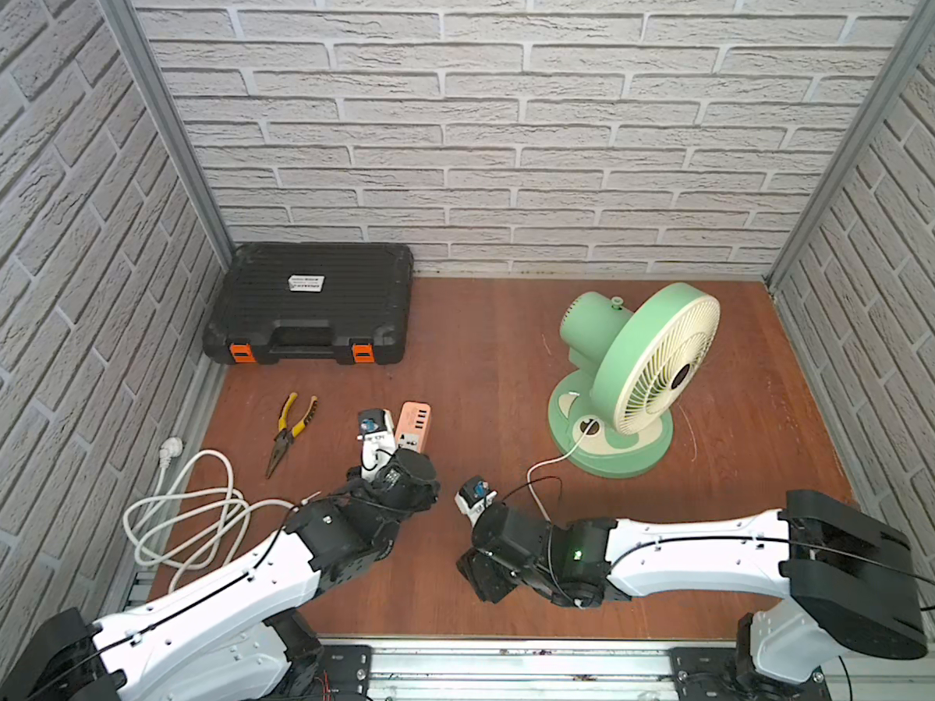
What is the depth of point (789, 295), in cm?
123.3
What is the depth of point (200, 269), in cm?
111.2
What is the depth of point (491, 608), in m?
0.81
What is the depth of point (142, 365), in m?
0.93
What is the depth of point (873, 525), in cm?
47.7
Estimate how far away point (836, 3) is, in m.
0.84
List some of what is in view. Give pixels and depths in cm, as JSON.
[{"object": "yellow handled pliers", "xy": [285, 435], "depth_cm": 97.7}, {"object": "black plastic tool case", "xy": [345, 300], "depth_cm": 110.3}]
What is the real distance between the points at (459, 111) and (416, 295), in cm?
39.1
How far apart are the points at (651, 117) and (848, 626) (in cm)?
81.1
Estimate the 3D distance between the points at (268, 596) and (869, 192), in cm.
109.5
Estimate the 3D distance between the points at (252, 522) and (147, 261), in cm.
46.1
